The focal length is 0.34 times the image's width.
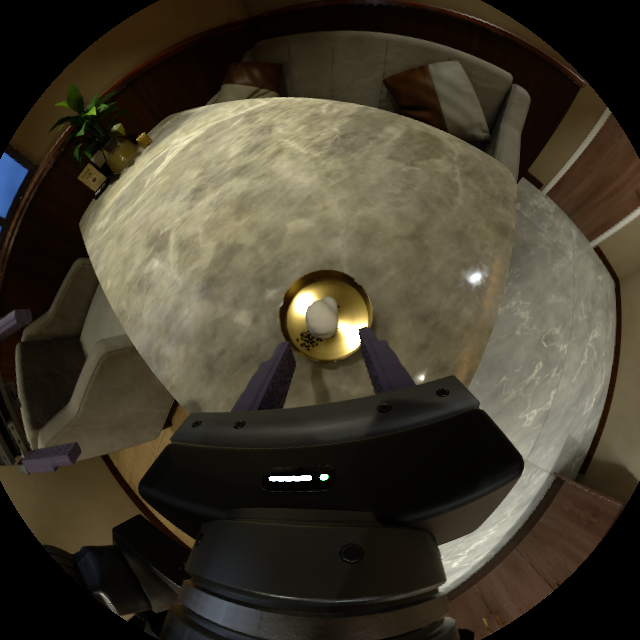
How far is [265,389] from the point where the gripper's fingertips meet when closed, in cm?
8.2

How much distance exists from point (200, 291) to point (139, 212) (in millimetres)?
385

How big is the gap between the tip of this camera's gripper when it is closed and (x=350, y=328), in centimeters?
7.6

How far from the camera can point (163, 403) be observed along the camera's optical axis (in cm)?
84.0

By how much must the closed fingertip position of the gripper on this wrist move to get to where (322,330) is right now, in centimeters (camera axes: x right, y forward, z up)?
(-0.3, 4.9, 1.2)

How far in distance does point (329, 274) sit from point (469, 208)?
0.887 feet

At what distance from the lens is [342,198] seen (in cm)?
29.1

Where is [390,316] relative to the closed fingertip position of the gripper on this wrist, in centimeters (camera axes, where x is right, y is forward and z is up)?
(8.0, 6.6, 2.8)

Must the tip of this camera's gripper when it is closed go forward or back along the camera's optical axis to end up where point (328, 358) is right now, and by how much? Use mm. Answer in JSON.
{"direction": "forward", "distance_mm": 65}

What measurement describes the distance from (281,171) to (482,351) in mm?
428

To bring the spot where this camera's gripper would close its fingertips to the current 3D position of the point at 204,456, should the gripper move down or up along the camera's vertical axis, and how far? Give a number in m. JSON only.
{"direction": "down", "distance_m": 0.019}

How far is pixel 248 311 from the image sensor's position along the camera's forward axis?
0.901ft

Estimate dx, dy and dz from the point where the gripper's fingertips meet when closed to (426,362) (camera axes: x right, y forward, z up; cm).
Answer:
(12.3, 5.0, -2.7)

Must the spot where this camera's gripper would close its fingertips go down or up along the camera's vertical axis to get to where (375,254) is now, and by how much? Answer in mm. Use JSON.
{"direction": "up", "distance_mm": 109}

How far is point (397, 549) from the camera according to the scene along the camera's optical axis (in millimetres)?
20

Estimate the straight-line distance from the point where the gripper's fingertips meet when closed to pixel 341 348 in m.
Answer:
0.069

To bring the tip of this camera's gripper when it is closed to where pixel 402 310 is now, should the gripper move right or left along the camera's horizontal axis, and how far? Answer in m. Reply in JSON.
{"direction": "right", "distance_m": 0.095}

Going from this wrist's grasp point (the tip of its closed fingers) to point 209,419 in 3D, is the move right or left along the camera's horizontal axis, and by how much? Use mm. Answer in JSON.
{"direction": "left", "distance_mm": 49}

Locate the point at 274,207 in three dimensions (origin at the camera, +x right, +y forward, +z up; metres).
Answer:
(-0.072, 0.303, 0.177)

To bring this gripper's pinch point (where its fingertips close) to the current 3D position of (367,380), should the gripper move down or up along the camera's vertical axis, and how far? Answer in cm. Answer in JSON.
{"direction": "down", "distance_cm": 4.7}
